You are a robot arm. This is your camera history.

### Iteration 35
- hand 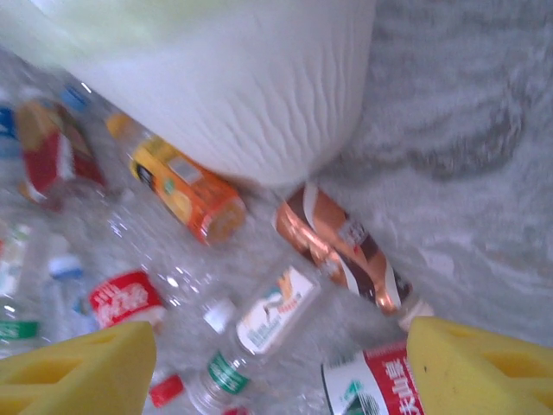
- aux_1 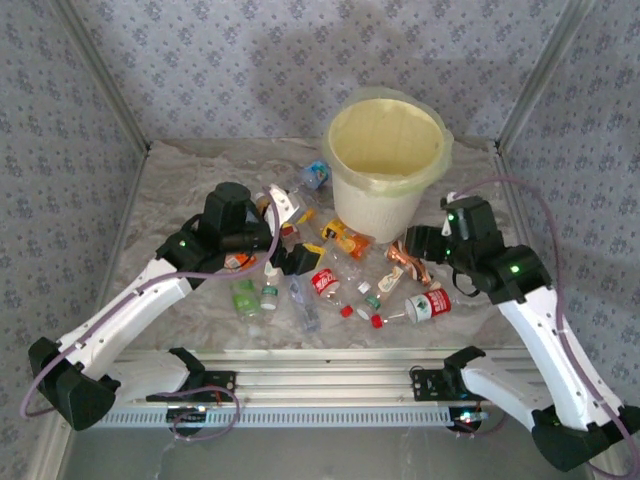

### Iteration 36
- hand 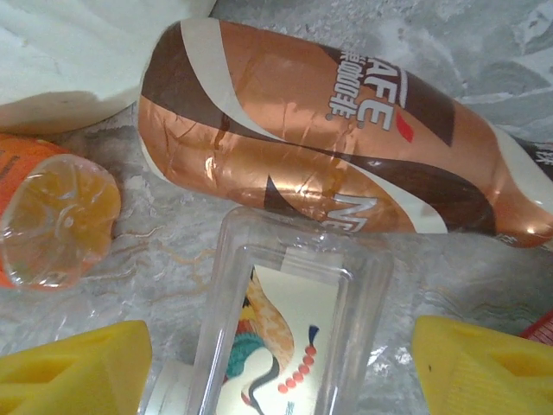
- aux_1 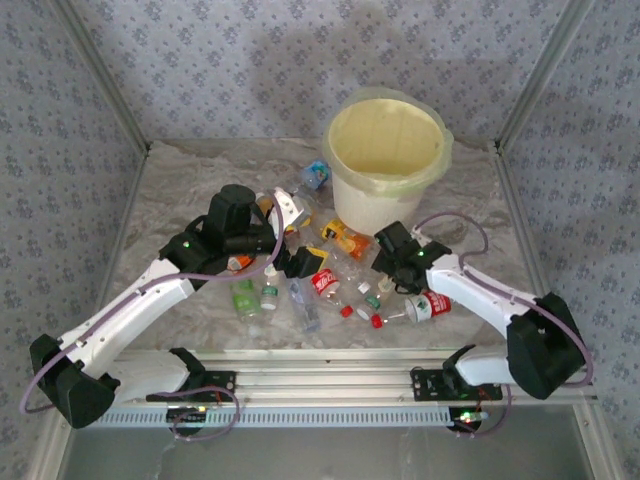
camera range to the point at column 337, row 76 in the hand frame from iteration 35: 232 mm
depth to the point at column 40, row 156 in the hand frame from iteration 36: 126 mm
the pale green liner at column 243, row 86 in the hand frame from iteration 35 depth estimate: 190 mm
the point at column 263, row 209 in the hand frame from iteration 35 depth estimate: 378 mm
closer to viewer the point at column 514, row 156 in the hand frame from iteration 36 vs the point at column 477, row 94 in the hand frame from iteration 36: The point at column 514, row 156 in the hand frame from iteration 36
